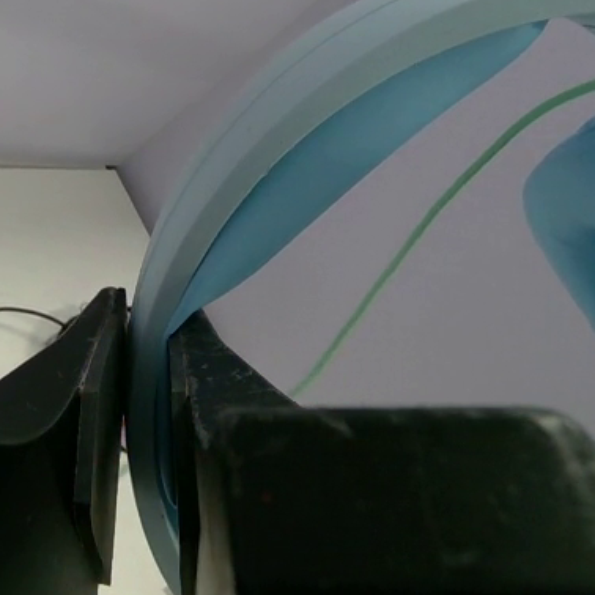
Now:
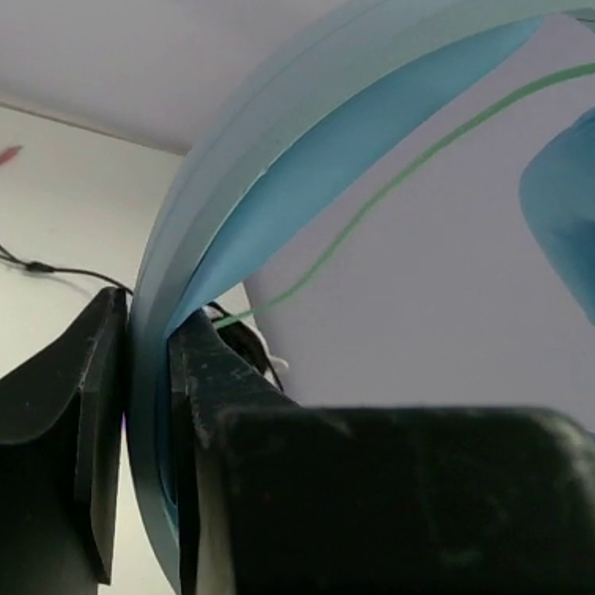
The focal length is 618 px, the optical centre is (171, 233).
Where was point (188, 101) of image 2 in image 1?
[79, 121]
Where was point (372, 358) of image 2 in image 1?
[302, 329]
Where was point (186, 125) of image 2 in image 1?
[85, 142]
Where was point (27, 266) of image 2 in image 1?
out of view
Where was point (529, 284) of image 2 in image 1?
[427, 234]
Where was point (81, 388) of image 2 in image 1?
on the gripper
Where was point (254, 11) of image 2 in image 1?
[116, 29]
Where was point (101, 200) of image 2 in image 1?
[11, 234]
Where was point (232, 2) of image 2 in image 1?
[91, 26]
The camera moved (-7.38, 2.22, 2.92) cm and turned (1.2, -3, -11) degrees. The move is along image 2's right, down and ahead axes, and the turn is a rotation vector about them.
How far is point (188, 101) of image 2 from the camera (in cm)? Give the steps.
Match in image 1: (79, 121)
Lens distortion: small
Corrected for the turn = (79, 121) rotated by (-1.2, 3, 11) degrees = (133, 123)
Disparity in x = 133 - 188 = -55 px
Pixels from centre = 133 - 171 = -38 px
Depth = (focal length * move right - pixels from centre * move ahead) / disparity = (618 * (-7.38) - (-38) * 2.92) / (-55) = (-4560.84 - (-110.96)) / (-55) = -4449.88 / (-55) = 80.9 cm
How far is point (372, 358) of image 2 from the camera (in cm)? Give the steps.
Match in image 1: (302, 329)
Lens distortion: small
Corrected for the turn = (302, 329) rotated by (-1.2, 3, 11) degrees = (314, 370)
Disparity in x = 314 - 372 = -58 px
Pixels from centre = 314 - 171 = 143 px
Depth = (focal length * move right - pixels from centre * move ahead) / disparity = (618 * (-7.38) - 143 * 2.92) / (-58) = (-4560.84 - 417.56) / (-58) = -4978.4 / (-58) = 85.8 cm
